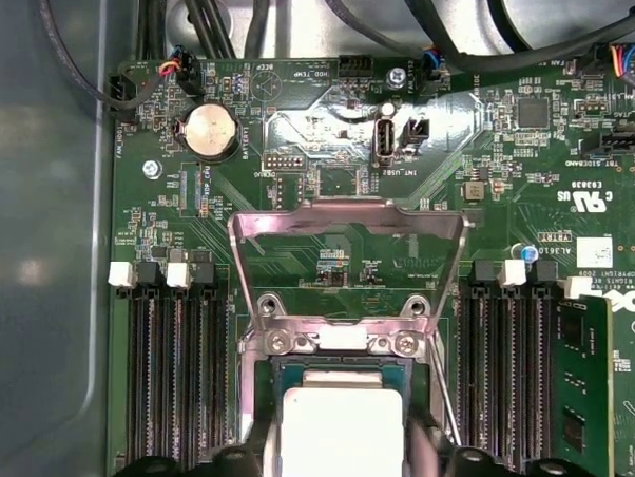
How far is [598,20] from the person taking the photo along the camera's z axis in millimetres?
171

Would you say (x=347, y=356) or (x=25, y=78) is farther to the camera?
(x=347, y=356)

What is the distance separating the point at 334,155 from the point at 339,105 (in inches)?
0.78

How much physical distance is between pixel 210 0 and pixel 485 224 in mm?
146

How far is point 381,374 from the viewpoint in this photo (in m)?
0.15

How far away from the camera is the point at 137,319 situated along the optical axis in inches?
6.18

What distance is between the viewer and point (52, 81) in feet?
0.43

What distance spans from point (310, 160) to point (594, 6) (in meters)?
0.14

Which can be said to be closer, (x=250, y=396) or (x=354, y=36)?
(x=250, y=396)

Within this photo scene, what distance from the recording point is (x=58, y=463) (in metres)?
0.14

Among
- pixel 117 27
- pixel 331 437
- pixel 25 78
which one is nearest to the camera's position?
pixel 25 78

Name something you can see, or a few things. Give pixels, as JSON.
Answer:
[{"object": "cover", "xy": [350, 217]}]

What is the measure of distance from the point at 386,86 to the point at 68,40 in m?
0.11

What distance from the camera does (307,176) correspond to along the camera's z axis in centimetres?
16.1

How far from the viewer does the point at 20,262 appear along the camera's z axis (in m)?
0.12

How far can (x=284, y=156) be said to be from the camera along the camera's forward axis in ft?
0.53

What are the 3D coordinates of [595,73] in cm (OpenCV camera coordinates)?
(10.6, -6.3, 15.7)

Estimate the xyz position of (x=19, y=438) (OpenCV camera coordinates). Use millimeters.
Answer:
(-87, 58, 120)
